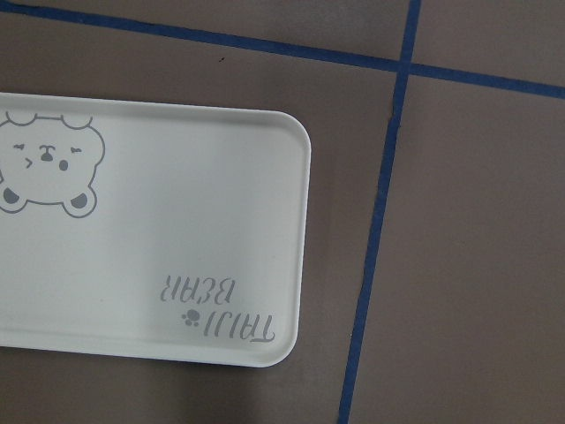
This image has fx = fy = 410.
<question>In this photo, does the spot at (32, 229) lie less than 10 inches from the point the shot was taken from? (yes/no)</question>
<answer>no</answer>
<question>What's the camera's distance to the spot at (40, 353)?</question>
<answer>14.6 inches</answer>
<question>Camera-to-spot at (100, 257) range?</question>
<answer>14.5 inches</answer>
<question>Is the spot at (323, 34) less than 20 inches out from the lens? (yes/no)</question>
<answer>yes</answer>
